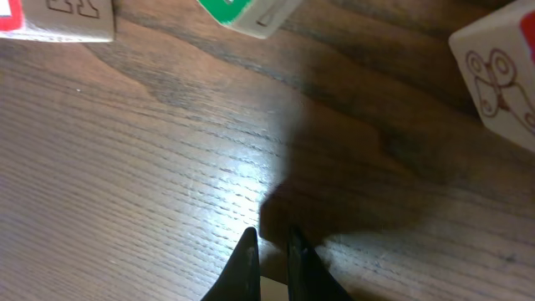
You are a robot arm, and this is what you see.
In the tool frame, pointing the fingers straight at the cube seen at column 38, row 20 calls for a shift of 5.9 centimetres left and 7.2 centimetres up.
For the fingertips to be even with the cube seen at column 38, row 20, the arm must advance 0.5 centimetres.
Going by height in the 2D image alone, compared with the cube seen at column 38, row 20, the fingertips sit lower.
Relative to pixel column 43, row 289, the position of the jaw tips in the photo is higher.
